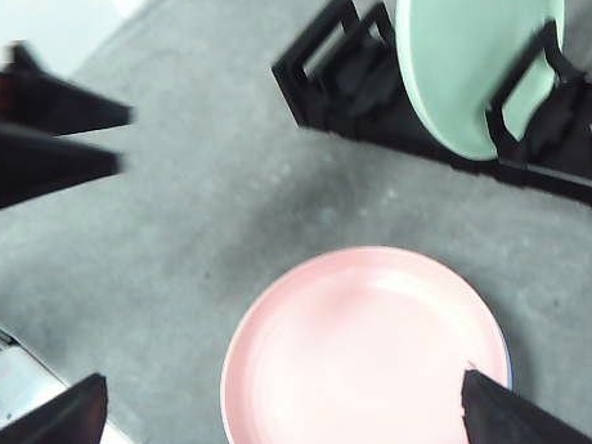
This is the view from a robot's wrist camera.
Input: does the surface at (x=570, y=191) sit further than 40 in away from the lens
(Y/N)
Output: N
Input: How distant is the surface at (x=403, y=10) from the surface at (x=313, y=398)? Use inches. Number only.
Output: 11.0
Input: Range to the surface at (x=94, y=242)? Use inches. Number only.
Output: 25.4
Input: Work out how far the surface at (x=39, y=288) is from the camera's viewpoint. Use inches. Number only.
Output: 24.8
